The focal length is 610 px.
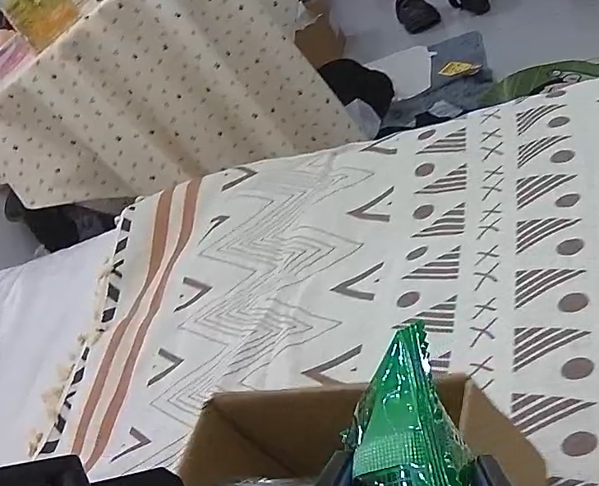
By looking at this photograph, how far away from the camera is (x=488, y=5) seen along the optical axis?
176.3cm

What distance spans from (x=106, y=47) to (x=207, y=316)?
40.4 centimetres

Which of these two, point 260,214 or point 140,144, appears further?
point 140,144

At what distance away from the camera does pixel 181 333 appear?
56.7cm

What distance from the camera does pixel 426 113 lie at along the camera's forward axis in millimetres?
1481

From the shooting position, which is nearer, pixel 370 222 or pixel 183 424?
pixel 183 424

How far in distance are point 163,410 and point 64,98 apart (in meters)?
0.456

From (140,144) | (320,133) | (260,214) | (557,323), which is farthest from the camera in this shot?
(320,133)

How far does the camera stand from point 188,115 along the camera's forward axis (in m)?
0.820

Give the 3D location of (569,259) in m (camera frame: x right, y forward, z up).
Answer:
(0.169, 0.361, -0.008)

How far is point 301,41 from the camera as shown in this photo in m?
1.939

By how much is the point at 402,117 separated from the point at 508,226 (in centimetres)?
115.4

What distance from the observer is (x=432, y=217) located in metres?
0.484

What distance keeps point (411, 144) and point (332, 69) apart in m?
1.113

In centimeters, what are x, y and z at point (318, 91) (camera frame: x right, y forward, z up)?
(2.3, 90.3, 22.7)

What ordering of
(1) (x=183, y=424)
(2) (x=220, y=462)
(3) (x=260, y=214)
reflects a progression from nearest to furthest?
1. (2) (x=220, y=462)
2. (1) (x=183, y=424)
3. (3) (x=260, y=214)

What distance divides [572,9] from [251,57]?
114.5cm

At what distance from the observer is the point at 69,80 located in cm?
74.0

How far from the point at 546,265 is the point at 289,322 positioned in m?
0.205

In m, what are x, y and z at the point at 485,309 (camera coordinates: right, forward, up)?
(0.119, 0.381, -0.042)

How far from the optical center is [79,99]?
754 millimetres

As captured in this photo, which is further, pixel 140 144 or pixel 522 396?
pixel 140 144

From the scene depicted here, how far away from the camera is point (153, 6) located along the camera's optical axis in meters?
0.738
